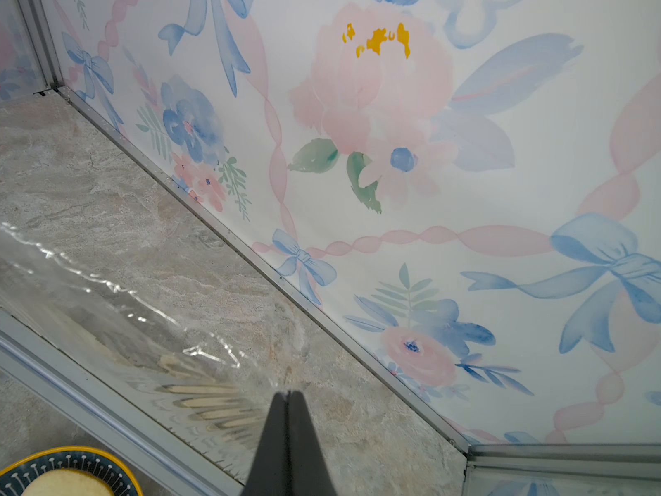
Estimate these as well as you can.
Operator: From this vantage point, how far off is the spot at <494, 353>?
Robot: Approximately 47.9 cm.
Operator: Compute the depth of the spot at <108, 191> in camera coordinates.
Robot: Approximately 48.7 cm.
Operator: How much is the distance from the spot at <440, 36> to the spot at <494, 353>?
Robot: Approximately 42.4 cm.
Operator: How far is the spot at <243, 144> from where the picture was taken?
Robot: Approximately 45.0 cm.
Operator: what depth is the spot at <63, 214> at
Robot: Approximately 43.0 cm.
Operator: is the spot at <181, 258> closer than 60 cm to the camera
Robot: Yes.
